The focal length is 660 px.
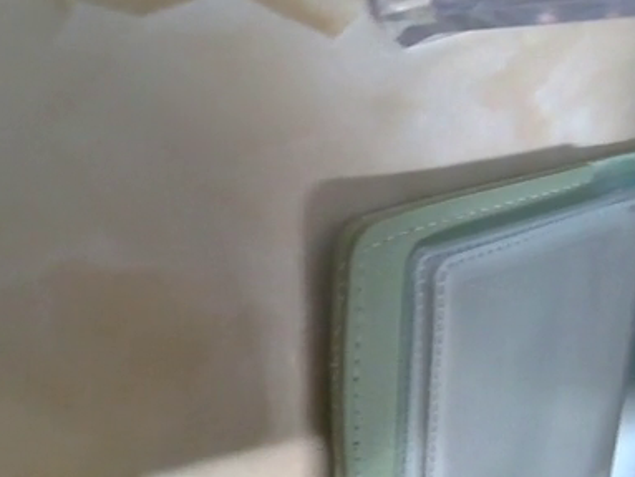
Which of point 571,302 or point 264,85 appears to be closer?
point 264,85

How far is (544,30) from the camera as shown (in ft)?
0.366

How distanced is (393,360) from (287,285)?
0.080 ft

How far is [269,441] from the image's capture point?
10.0cm

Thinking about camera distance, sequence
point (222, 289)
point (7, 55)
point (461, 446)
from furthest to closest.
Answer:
point (461, 446) → point (222, 289) → point (7, 55)

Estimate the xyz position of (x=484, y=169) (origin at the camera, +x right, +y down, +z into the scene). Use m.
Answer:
(0.028, -0.011, 0.112)

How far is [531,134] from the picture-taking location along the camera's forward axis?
11.7cm

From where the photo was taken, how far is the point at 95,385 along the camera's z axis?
0.080 meters

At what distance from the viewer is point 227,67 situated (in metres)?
0.080

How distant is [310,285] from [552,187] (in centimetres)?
5.2

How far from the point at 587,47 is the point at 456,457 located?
0.254 feet

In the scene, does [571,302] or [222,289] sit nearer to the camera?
[222,289]

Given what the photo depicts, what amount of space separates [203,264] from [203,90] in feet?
0.072

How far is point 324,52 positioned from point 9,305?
0.050m

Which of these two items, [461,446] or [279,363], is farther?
[461,446]

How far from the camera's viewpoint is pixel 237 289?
89 millimetres

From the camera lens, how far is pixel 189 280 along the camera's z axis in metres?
0.084

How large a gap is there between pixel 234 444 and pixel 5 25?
6.4 cm

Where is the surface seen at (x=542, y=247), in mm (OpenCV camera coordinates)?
(41, 2, 120)

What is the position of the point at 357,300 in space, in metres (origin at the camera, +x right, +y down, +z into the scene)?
(0.006, 0.009, 0.098)

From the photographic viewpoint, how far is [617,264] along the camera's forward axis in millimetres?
137

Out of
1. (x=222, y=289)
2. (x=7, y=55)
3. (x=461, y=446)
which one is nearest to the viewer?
(x=7, y=55)

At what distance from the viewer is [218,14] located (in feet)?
0.256
